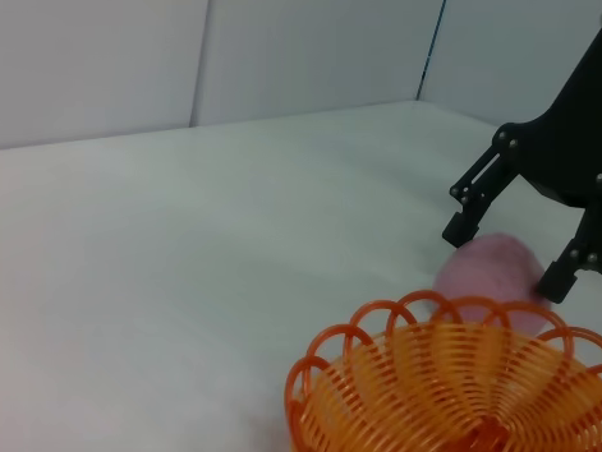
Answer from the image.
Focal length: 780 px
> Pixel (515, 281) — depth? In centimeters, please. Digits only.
39.6
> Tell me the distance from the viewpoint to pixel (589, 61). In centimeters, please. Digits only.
39.8
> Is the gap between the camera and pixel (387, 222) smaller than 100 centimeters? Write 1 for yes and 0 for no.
1
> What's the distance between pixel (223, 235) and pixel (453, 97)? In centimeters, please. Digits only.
51.0
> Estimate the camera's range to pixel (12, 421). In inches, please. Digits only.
11.2
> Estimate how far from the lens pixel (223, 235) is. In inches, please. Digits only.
18.4
